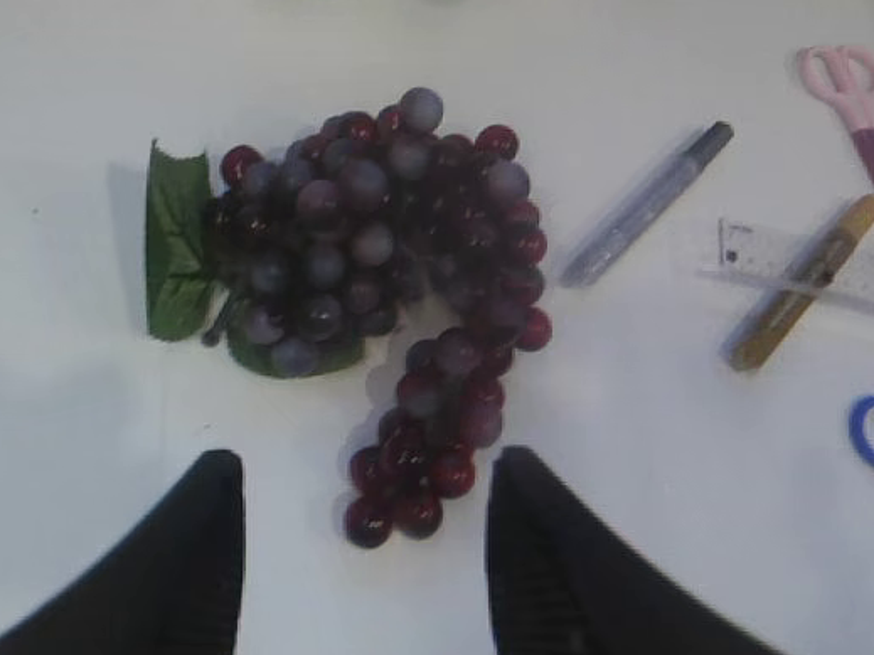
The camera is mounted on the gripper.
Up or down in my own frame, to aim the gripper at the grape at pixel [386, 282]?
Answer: down
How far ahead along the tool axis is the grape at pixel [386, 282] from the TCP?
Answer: ~204 millimeters
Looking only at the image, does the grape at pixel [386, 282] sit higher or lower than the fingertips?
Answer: higher
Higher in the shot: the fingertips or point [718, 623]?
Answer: the fingertips
